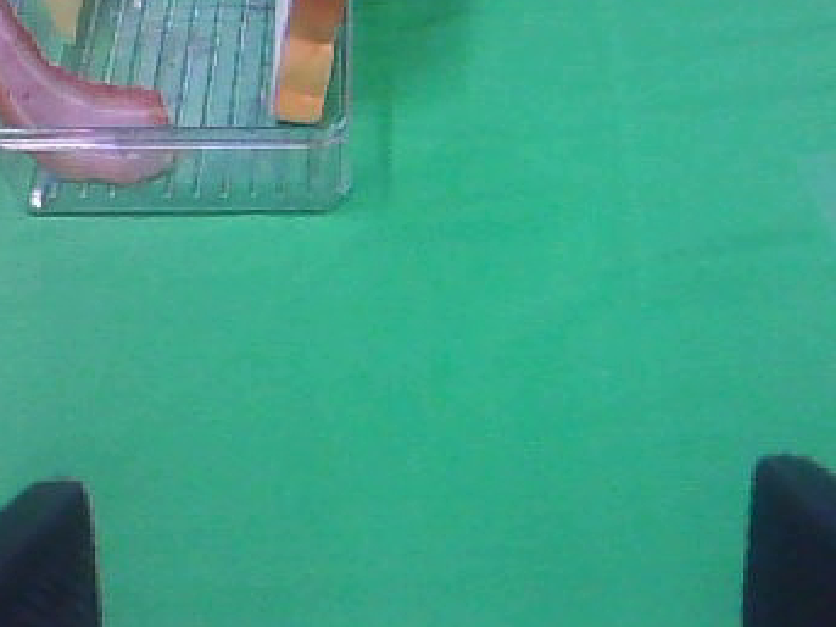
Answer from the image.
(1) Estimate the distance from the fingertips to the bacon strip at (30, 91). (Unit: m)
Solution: 0.365m
